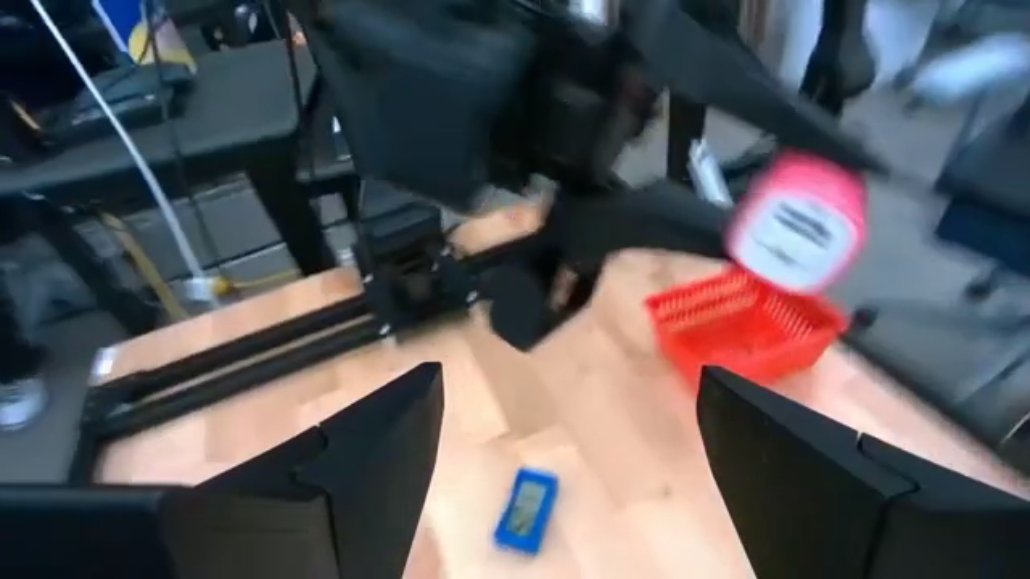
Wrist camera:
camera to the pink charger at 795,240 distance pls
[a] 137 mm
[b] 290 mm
a
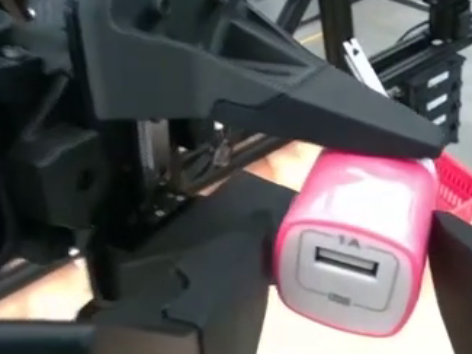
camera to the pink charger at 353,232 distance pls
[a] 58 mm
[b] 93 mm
b
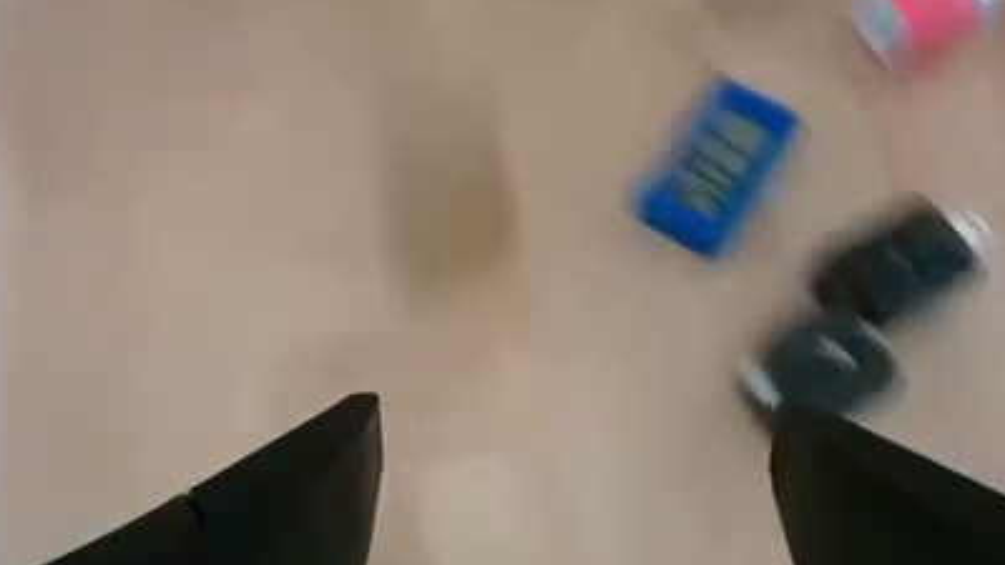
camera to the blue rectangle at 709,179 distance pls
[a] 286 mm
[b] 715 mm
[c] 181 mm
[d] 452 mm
a
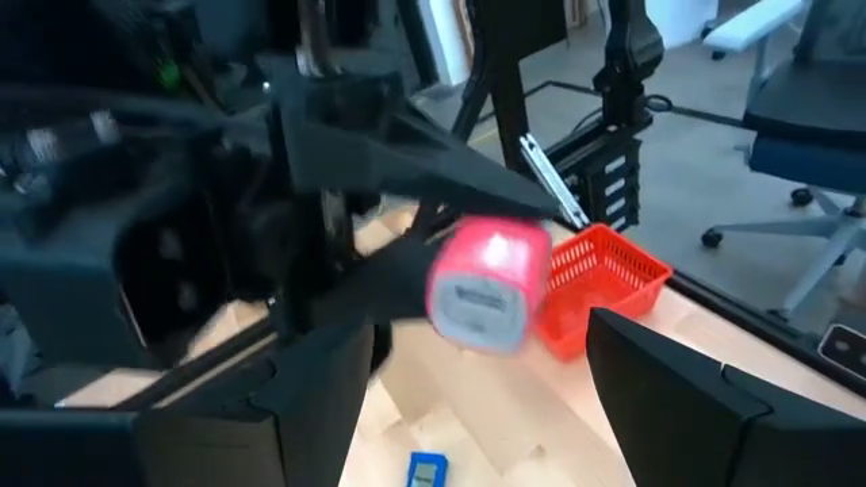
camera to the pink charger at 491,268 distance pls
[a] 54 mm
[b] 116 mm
b
